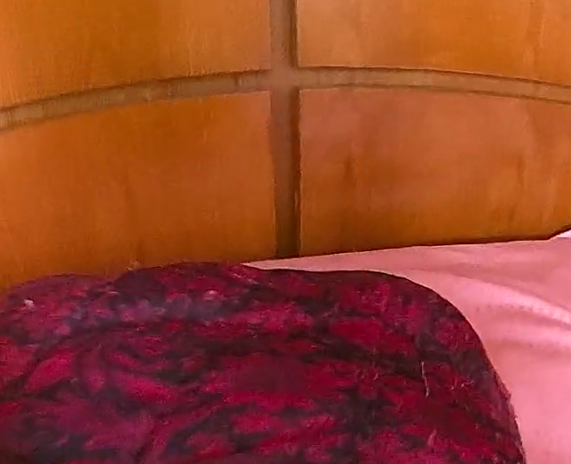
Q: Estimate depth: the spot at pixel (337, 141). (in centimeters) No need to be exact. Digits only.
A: 53
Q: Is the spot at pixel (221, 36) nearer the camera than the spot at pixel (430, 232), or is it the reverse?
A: spot at pixel (221, 36)
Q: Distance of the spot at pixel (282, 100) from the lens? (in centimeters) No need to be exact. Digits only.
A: 50
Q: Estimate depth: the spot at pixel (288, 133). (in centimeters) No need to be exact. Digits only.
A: 51
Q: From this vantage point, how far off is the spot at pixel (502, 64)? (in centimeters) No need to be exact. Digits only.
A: 52
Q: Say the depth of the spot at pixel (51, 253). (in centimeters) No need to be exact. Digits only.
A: 51
